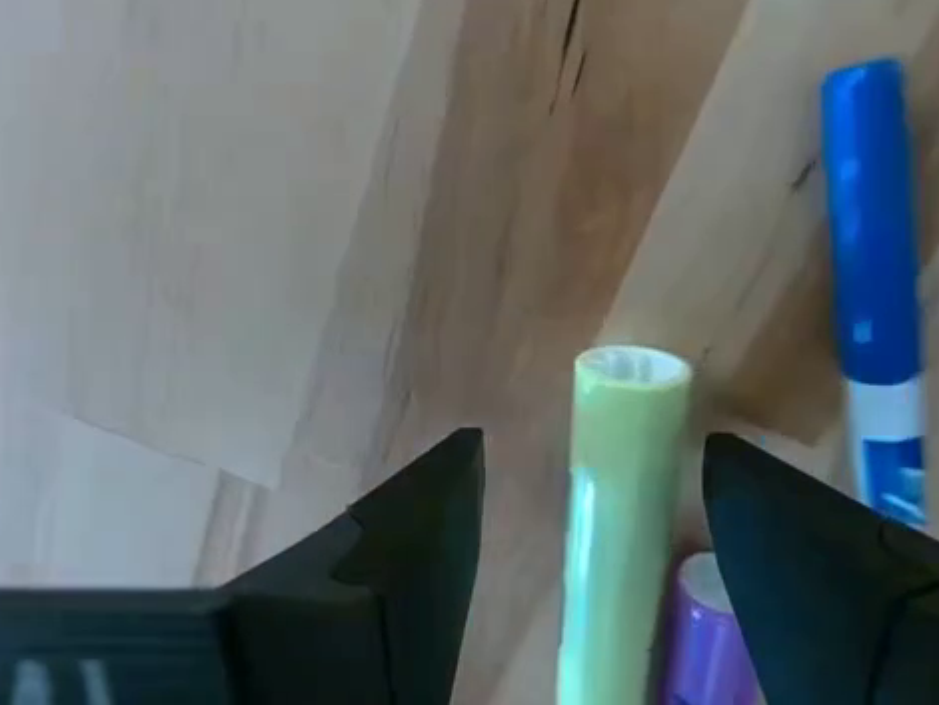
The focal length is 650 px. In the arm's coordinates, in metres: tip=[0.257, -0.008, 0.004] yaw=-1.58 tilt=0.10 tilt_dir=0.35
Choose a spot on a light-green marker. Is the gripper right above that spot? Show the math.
Light-green marker: at (606, 512)
Where the gripper would land: (605, 467)
Offset right in the picture ≈ -0.001 m
Offset up in the picture ≈ -0.005 m
Picture right, in the arm's axes = (cos(yaw), sin(yaw)) = (cos(-1.58), sin(-1.58)) = (-0.009, -1.000)
Picture up, in the arm's axes = (-sin(yaw), cos(yaw)) = (1.000, -0.009)
Move = offset right · picture right + offset up · picture up = -0.001 · (-0.009, -1.000) + (-0.005) · (1.000, -0.009) = (-0.005, 0.001) m
Target = tip + move = (0.257, -0.008) + (-0.005, 0.001) = (0.252, -0.007) m
Distance to move = √((-0.005)² + 0.001²) = 0.005 m
Lined up (within 0.02 m)? 0.005 < 0.02, so yes
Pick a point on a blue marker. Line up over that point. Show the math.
Blue marker: at (872, 288)
Where the gripper would land: (605, 467)
Offset right in the picture ≈ 0.037 m
Offset up in the picture ≈ 0.032 m
Picture right, in the arm's axes = (cos(yaw), sin(yaw)) = (cos(-1.58), sin(-1.58)) = (-0.009, -1.000)
Picture up, in the arm's axes = (-sin(yaw), cos(yaw)) = (1.000, -0.009)
Move = offset right · picture right + offset up · picture up = 0.037 · (-0.009, -1.000) + 0.032 · (1.000, -0.009) = (0.032, -0.037) m
Target = tip + move = (0.257, -0.008) + (0.032, -0.037) = (0.289, -0.045) m
Distance to move = √(0.032² + (-0.037)²) = 0.049 m
Lined up already (within 0.02 m)? 0.049 ≥ 0.02, so no
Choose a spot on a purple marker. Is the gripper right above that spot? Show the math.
Purple marker: at (702, 632)
Where the gripper would land: (605, 467)
Offset right in the picture ≈ 0.017 m
Offset up in the picture ≈ -0.031 m
Picture right, in the arm's axes = (cos(yaw), sin(yaw)) = (cos(-1.58), sin(-1.58)) = (-0.009, -1.000)
Picture up, in the arm's axes = (-sin(yaw), cos(yaw)) = (1.000, -0.009)
Move = offset right · picture right + offset up · picture up = 0.017 · (-0.009, -1.000) + (-0.031) · (1.000, -0.009) = (-0.031, -0.017) m
Target = tip + move = (0.257, -0.008) + (-0.031, -0.017) = (0.226, -0.025) m
Distance to move = √((-0.031)² + (-0.017)²) = 0.035 m
Lined up (within 0.02 m)? 0.035 ≥ 0.02, so no
